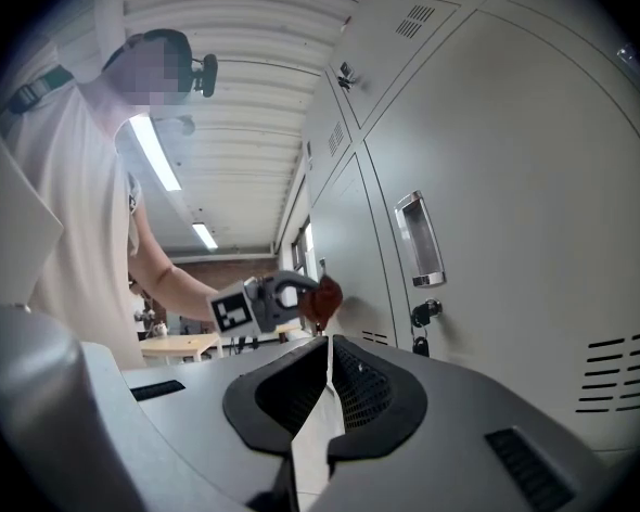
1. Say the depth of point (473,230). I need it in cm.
Point (473,230) sits about 11.0 centimetres away.
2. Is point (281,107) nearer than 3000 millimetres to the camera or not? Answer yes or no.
yes
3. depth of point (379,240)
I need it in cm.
It's 23.4 centimetres away.
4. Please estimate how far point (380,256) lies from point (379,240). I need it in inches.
It comes to 1.0 inches.
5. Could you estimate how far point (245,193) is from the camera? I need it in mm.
Approximately 2559 millimetres.
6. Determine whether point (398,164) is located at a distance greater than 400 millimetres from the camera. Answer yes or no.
no
